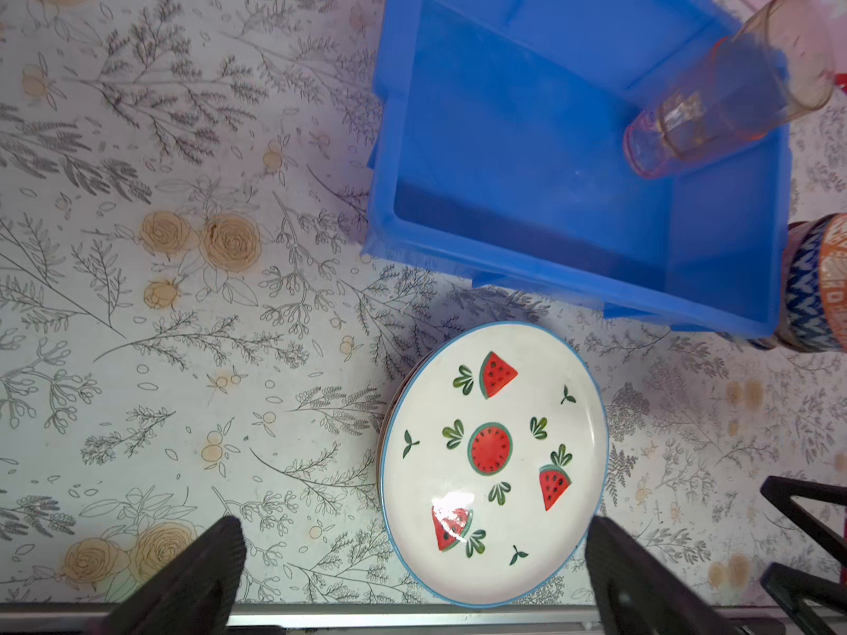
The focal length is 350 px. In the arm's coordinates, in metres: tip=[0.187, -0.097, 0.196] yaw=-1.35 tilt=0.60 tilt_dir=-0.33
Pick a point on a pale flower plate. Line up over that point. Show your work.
Pale flower plate: pixel (493, 461)
Where the gripper would land: (328, 413)
Gap right in the picture ≈ 0.128 m
Gap up in the picture ≈ -0.039 m
Picture right, in the arm's axes = (cos(yaw), sin(yaw)) = (cos(-1.35), sin(-1.35)) = (0.219, -0.976)
Picture up, in the arm's axes = (-sin(yaw), cos(yaw)) = (0.976, 0.219)
Move = gap right · picture right + gap up · picture up = 0.128 · (0.219, -0.976) + (-0.039) · (0.976, 0.219) = (-0.010, -0.133) m
Target = tip + move = (0.187, -0.097) + (-0.010, -0.133) = (0.177, -0.230) m
Distance to move = √((-0.010)² + (-0.133)²) = 0.133 m
Already lined up (within 0.02 m)? 0.133 ≥ 0.02, so no
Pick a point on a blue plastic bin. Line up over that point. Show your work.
Blue plastic bin: pixel (511, 199)
Where the gripper would land: (328, 413)
Gap right in the picture ≈ 0.161 m
Gap up in the picture ≈ 0.175 m
Picture right, in the arm's axes = (cos(yaw), sin(yaw)) = (cos(-1.35), sin(-1.35)) = (0.219, -0.976)
Picture up, in the arm's axes = (-sin(yaw), cos(yaw)) = (0.976, 0.219)
Move = gap right · picture right + gap up · picture up = 0.161 · (0.219, -0.976) + 0.175 · (0.976, 0.219) = (0.206, -0.119) m
Target = tip + move = (0.187, -0.097) + (0.206, -0.119) = (0.393, -0.216) m
Distance to move = √(0.206² + (-0.119)²) = 0.238 m
Already lined up (within 0.02 m)? 0.238 ≥ 0.02, so no
